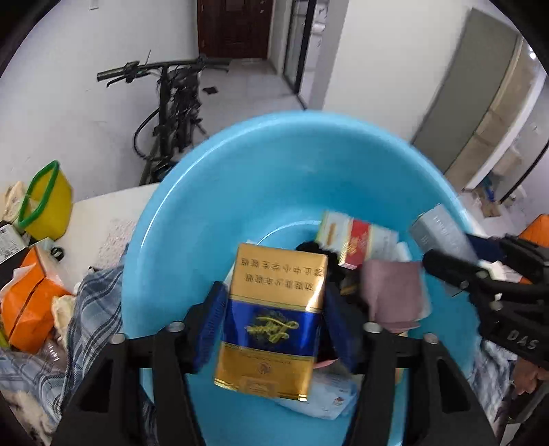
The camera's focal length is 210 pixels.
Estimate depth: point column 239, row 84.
84.4 in
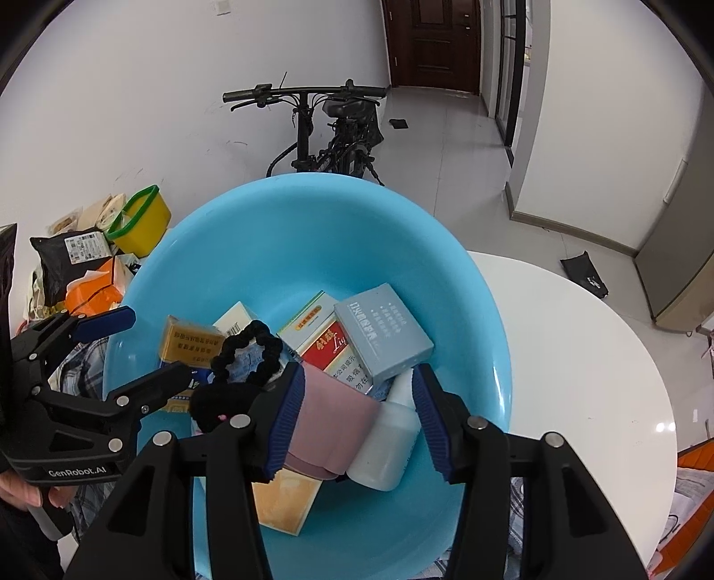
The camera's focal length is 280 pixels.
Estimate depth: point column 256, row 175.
45.1 in
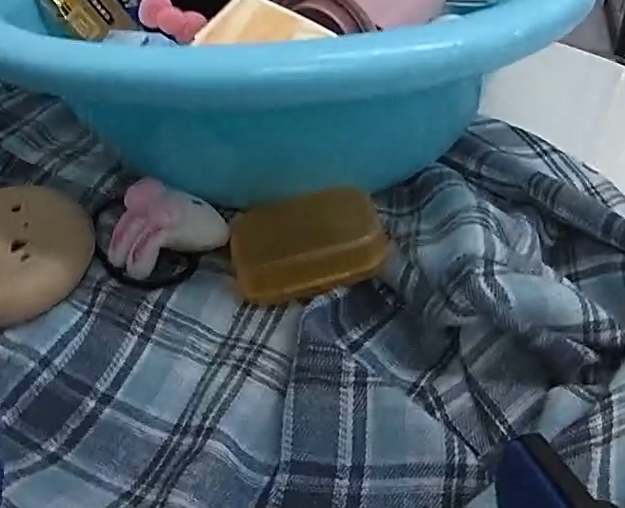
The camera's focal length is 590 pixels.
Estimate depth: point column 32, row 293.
8.3 in
